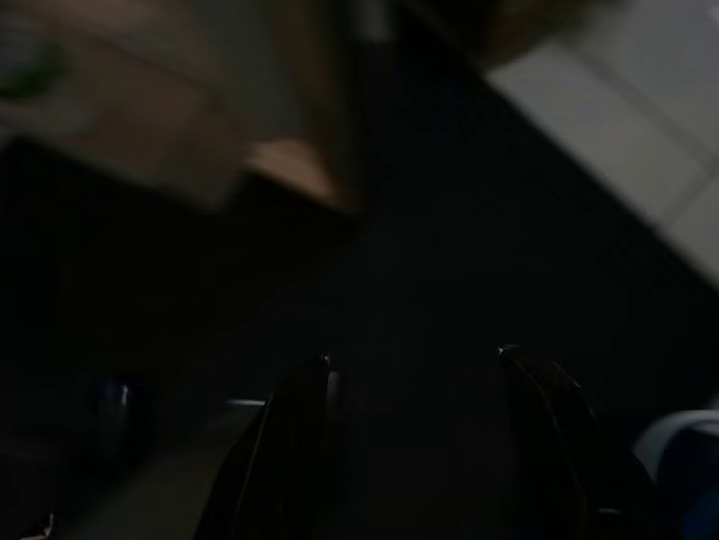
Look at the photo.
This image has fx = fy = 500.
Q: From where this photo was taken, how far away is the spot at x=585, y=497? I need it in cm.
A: 6.7cm.
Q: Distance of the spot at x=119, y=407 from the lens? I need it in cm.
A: 58.0cm.
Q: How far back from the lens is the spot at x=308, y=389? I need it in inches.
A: 3.8in.
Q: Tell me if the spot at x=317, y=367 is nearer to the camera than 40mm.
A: No.
